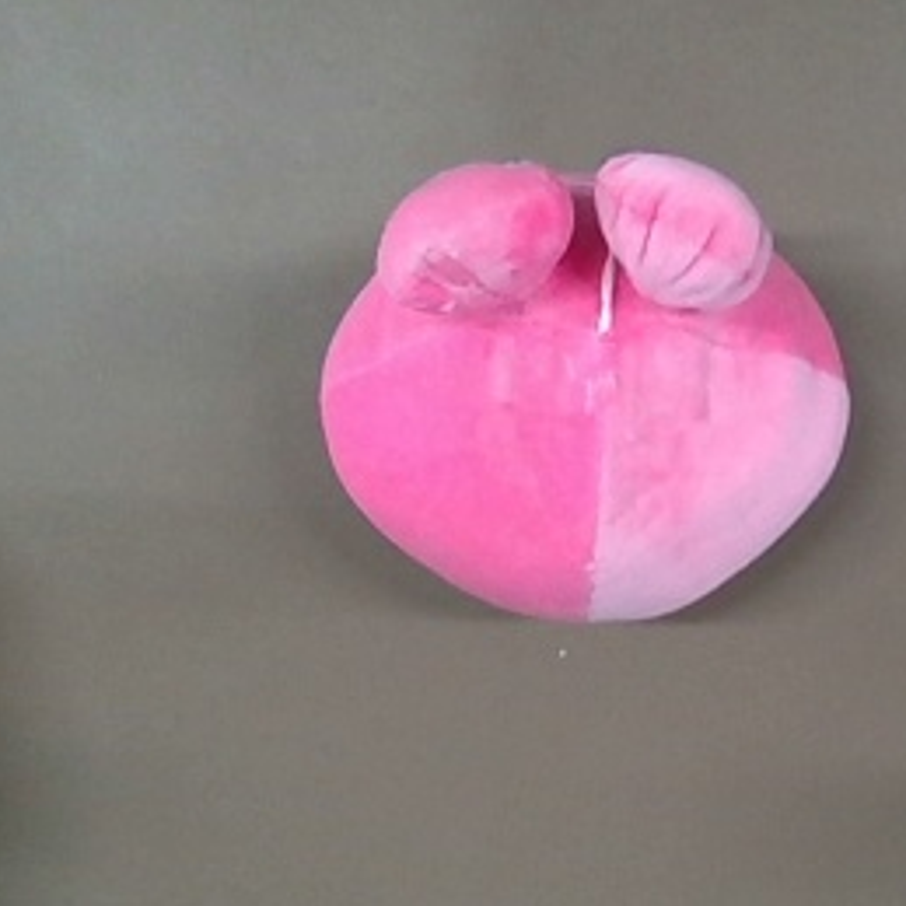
Before the grasp: does the toy seen at (582, 372) fit within a 30 centimetres grip aperture?

yes

